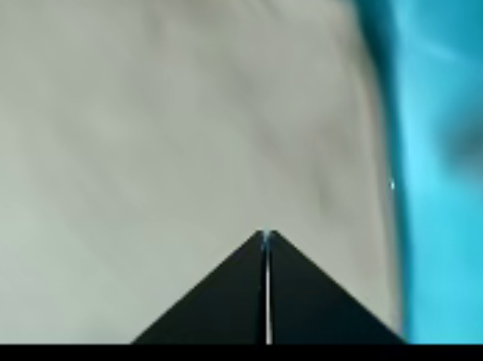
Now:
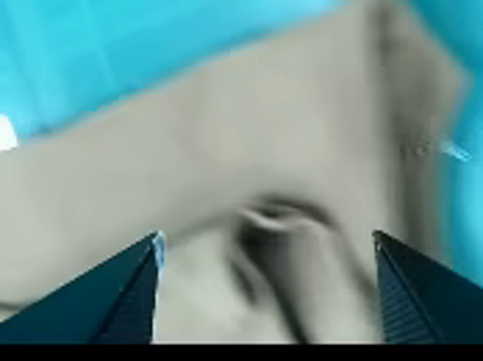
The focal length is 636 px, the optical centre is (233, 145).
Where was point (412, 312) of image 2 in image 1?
on the gripper
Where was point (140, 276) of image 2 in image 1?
on the gripper
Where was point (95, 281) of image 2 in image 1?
on the gripper
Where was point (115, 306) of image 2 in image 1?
on the gripper
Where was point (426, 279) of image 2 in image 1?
on the gripper
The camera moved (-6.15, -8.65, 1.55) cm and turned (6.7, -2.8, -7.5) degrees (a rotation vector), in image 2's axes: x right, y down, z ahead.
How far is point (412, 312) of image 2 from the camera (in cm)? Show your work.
In image 1: it moves with the camera, so can't triangulate
Depth: about 13.4 cm
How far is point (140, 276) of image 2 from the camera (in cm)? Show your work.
In image 1: it moves with the camera, so can't triangulate
Depth: about 14.4 cm
